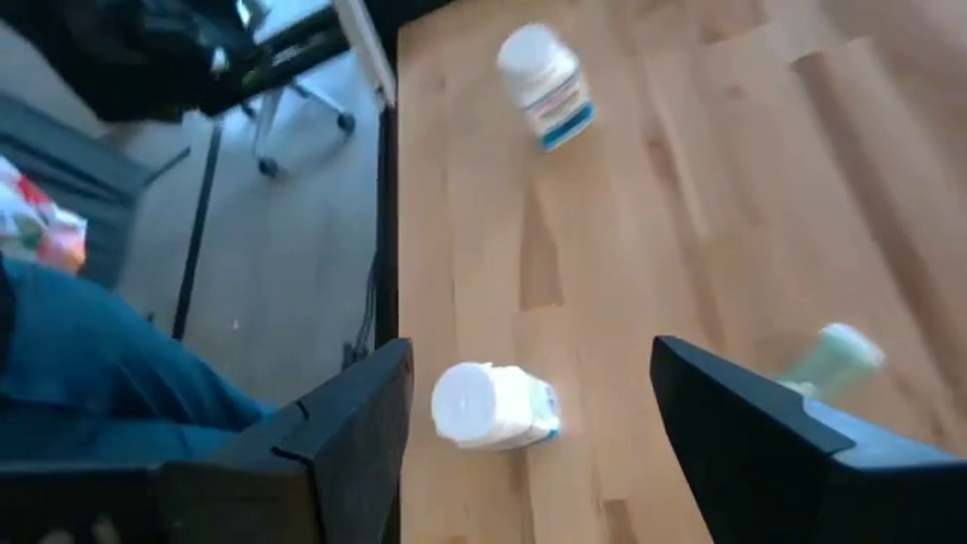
gripper opening for the white bottle at (538, 65)	5.0 cm
the white bottle at (538, 65) real-world length	8.7 cm
depth at the white bottle at (538, 65)	31.5 cm
